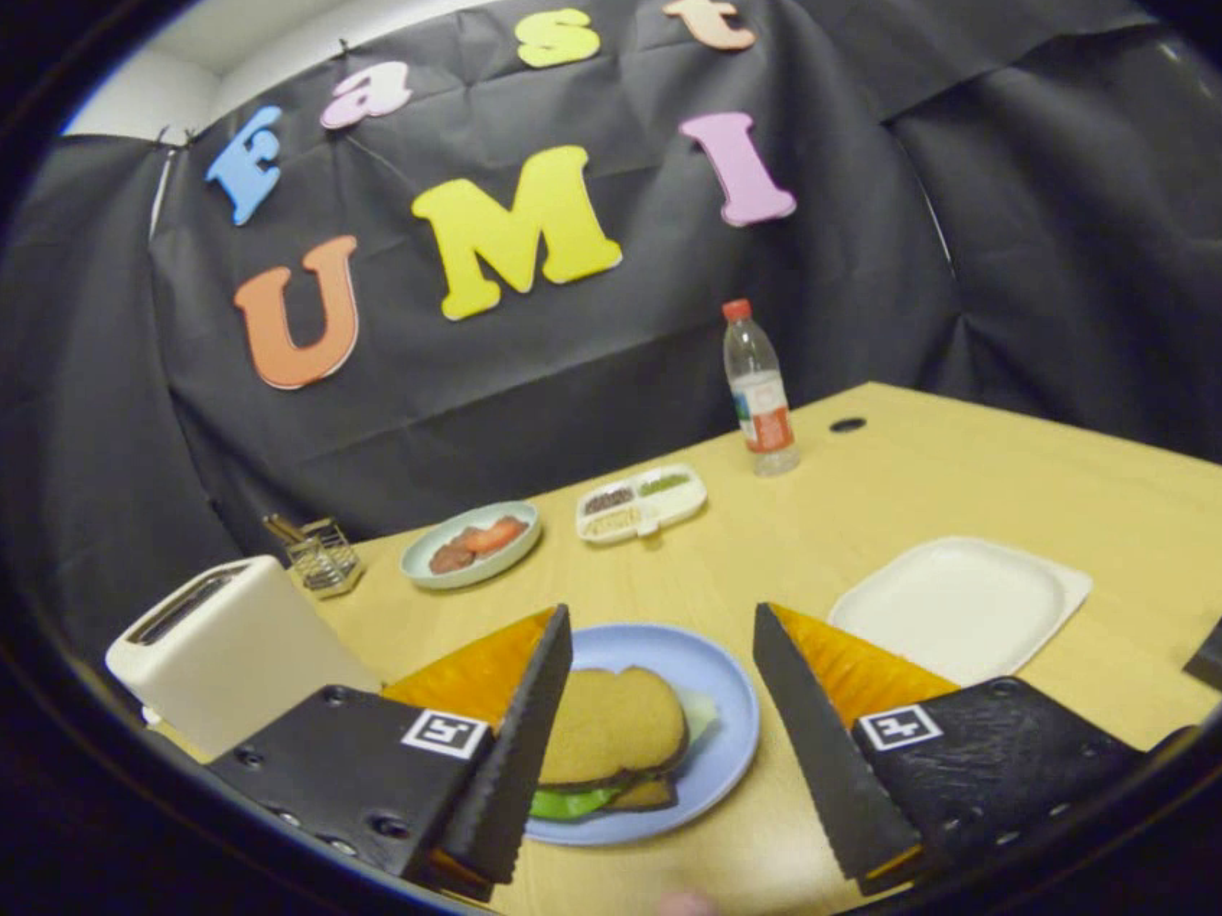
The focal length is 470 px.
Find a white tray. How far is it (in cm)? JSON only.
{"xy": [657, 509], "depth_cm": 53.7}
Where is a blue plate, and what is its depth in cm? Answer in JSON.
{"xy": [670, 651], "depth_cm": 26.3}
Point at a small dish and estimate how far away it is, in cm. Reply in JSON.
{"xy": [478, 517], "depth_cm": 62.7}
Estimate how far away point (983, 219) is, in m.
0.73
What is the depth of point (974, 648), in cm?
18.7
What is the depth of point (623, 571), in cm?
43.1
